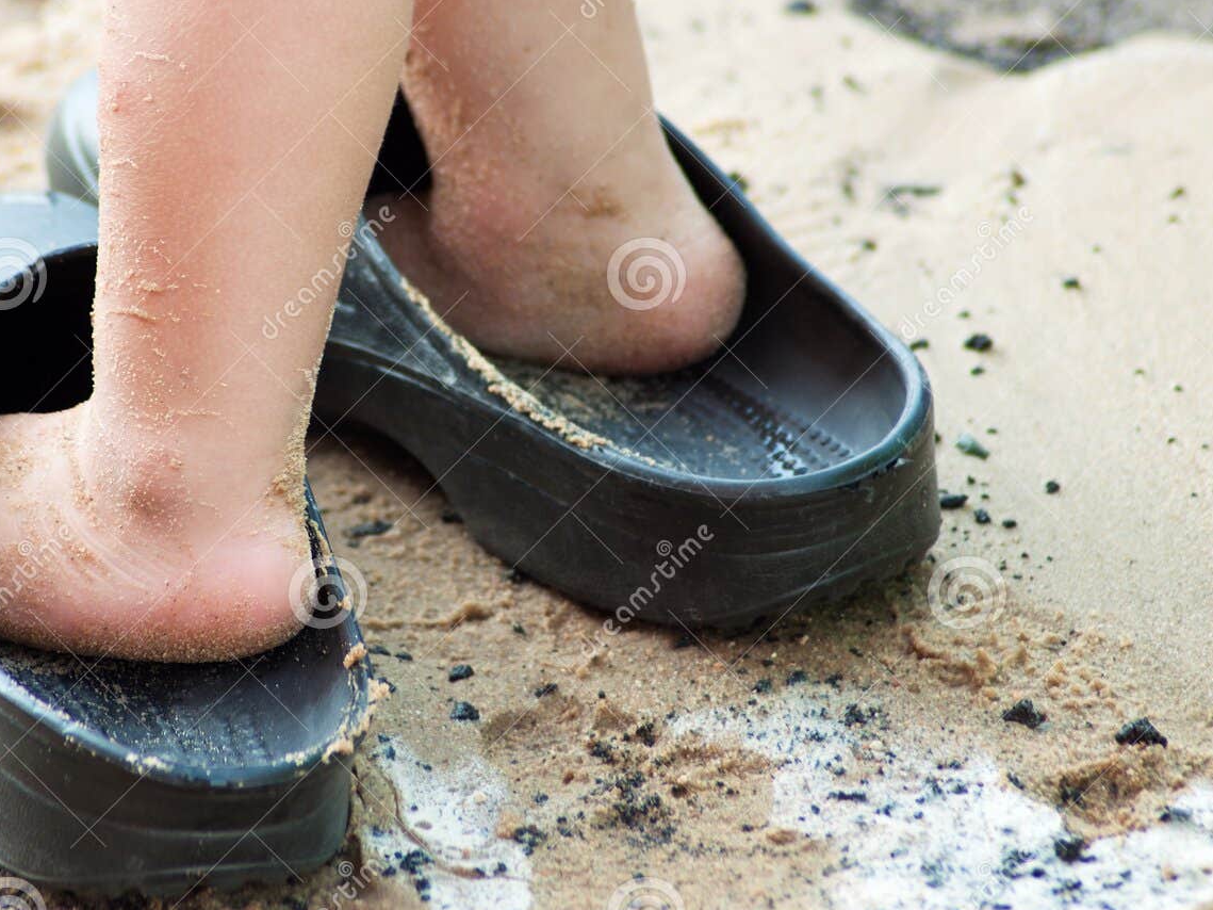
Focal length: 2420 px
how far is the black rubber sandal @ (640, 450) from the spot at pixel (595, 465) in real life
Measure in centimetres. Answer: 3 cm.
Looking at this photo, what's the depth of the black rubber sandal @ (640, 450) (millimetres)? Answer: 592 mm.
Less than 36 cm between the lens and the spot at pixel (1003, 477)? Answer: Nope.
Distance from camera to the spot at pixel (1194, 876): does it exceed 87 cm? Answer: Nope.
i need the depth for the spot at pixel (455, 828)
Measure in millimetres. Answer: 524 mm.
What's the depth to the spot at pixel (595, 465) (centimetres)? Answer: 56 cm.
